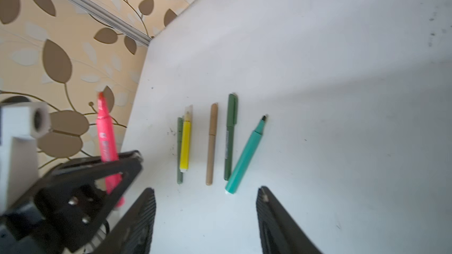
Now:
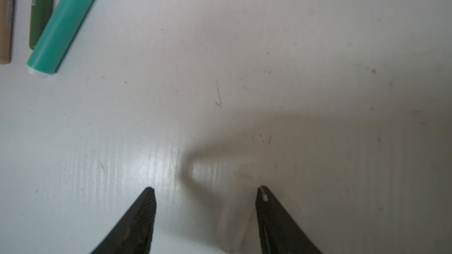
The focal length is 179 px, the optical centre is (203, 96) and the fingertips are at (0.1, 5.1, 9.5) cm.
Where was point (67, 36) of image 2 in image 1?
[241, 175]
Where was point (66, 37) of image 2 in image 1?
[241, 175]
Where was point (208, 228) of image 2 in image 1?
out of view
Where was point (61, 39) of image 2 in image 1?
[239, 177]
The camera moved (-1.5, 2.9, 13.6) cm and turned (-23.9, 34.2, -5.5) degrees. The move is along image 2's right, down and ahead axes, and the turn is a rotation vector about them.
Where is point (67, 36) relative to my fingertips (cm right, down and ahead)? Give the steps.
In image 1: (241, 175)
Lens distortion: small
Without the rotation = (241, 175) rotated by (23.9, -34.2, 5.5) degrees = (126, 94)
Shift in x = 126 - 67 = 59 px
Pixels from centre = 126 - 203 = -77 px
Depth = (focal length * move right - pixels from centre * move ahead) / shift = (179 * (-1.5) - (-77) * 13.6) / 59 = (-268.5 - (-1047.2)) / 59 = 778.7 / 59 = 13.2 cm
Right of the camera ~ -10.1 cm
Down from the camera ~ -4.2 cm
From the fingertips = (right, down, depth) - fingertips = (-10.1, -4.2, 13.2) - (0.1, 5.1, 9.5) = (-10.2, -9.3, 3.7) cm
Between the fingers? no
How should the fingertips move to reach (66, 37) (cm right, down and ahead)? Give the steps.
In image 1: (241, 175)
Lens distortion: small
Without the rotation = (241, 175) rotated by (23.9, -34.2, 5.5) degrees = (126, 94)
Shift in x = 126 - 66 = 60 px
Pixels from centre = 126 - 203 = -77 px
Depth = (focal length * move right - pixels from centre * move ahead) / shift = (179 * (-1.5) - (-77) * 13.6) / 60 = (-268.5 - (-1047.2)) / 60 = 778.7 / 60 = 13.0 cm
Right of the camera ~ -10.0 cm
Down from the camera ~ -4.0 cm
From the fingertips = (right, down, depth) - fingertips = (-10.0, -4.0, 13.0) - (0.1, 5.1, 9.5) = (-10.1, -9.1, 3.5) cm
Between the fingers? no
